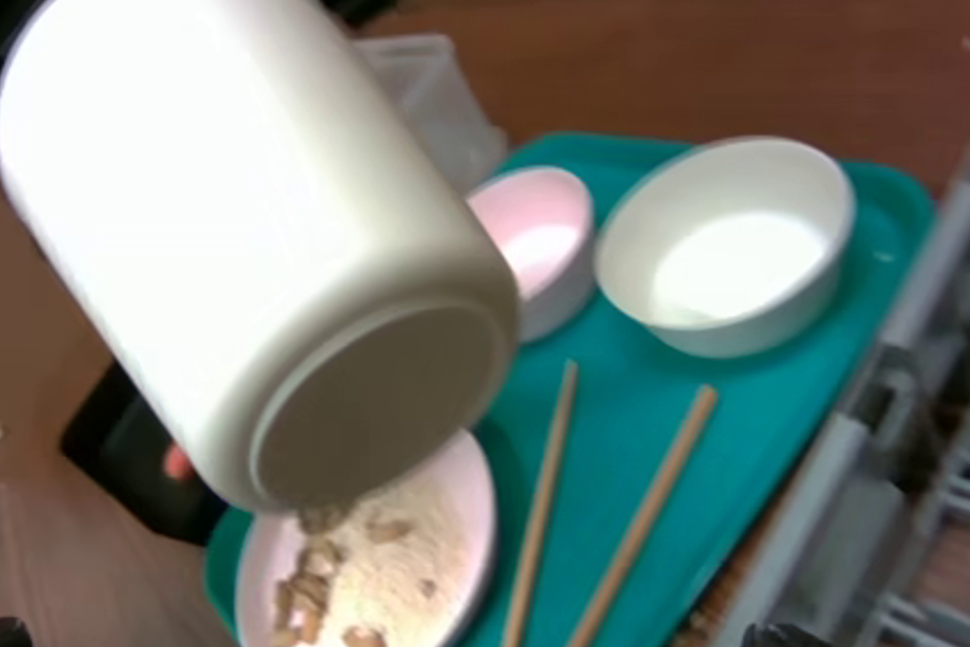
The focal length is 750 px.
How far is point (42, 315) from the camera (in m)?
0.910
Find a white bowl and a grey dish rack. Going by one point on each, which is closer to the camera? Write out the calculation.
White bowl: pixel (725, 235), depth ≈ 37.1 cm
Grey dish rack: pixel (904, 476), depth ≈ 27.1 cm
Comparison: 27.1 < 37.1
Closer to the camera: grey dish rack
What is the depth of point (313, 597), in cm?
44.1
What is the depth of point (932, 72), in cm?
40.4
